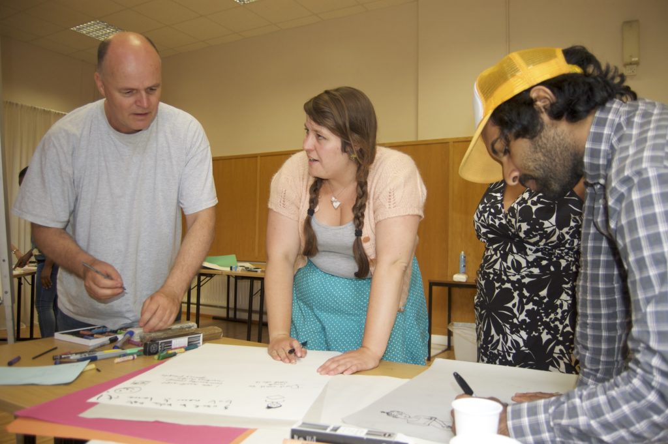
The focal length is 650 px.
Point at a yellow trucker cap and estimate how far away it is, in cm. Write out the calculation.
Location: (503, 90)
Opposite edges: (460, 175), (539, 48)
Span in pixels = sqrt((539 - 460)^2 + (175 - 48)^2) = 150 px
Physical span: about 26.6 cm
Depth = focal length * physical span / span in pixels = 650 * 26.6 / 150 = 115.3 cm
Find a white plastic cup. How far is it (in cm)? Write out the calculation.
Location: (476, 416)
Opposite edges: (455, 414), (498, 417)
Span in pixels = sqrt((498 - 455)^2 + (417 - 414)^2) = 43 px
Physical span: about 6.0 cm
Depth = focal length * physical span / span in pixels = 650 * 6.0 / 43 = 90.7 cm
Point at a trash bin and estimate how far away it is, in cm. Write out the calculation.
Location: (464, 341)
Opposite edges: (460, 323), (470, 361)
Span in pixels = sqrt((470 - 460)^2 + (361 - 323)^2) = 39 px
Physical span: about 23.1 cm
Depth = focal length * physical span / span in pixels = 650 * 23.1 / 39 = 385.0 cm
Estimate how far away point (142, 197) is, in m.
1.693
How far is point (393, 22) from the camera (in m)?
5.319
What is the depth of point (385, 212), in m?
1.537
